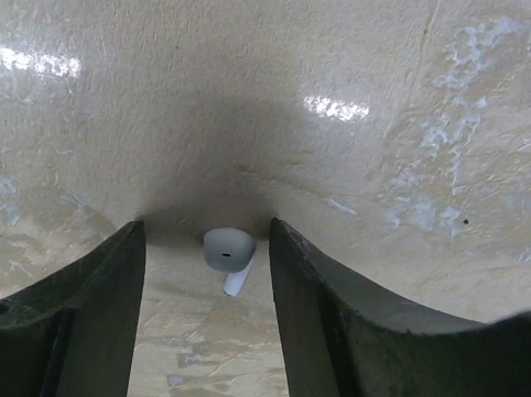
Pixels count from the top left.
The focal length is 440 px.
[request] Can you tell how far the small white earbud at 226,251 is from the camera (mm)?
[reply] Approximately 149 millimetres
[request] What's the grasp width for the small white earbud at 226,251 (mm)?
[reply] Approximately 16 millimetres
